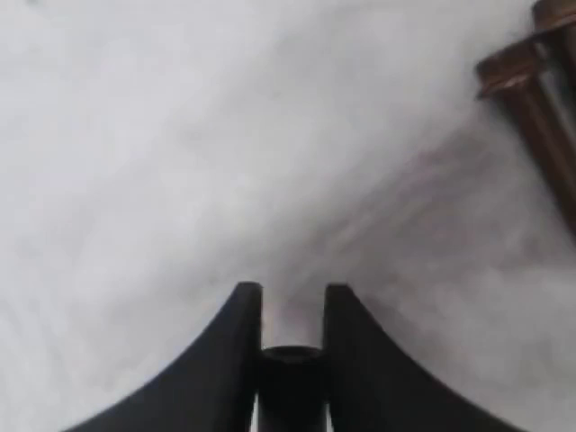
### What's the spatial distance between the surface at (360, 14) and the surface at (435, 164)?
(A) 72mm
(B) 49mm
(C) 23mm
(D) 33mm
B

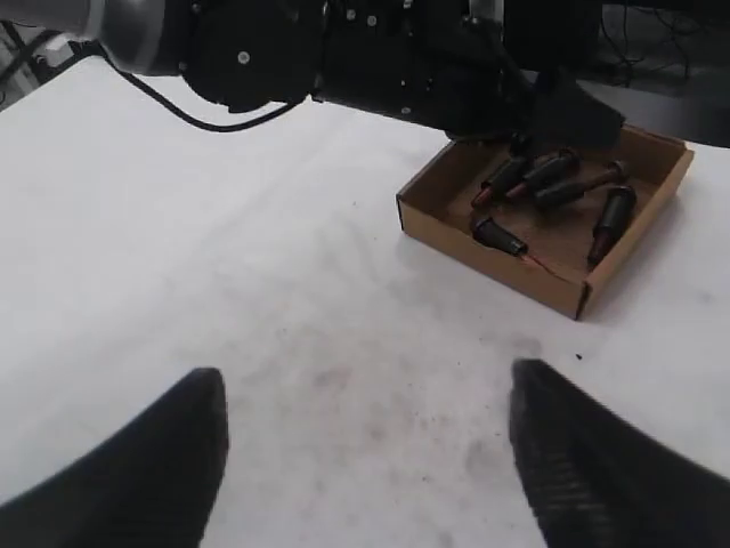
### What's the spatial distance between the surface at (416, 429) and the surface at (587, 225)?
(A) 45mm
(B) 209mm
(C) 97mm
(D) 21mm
B

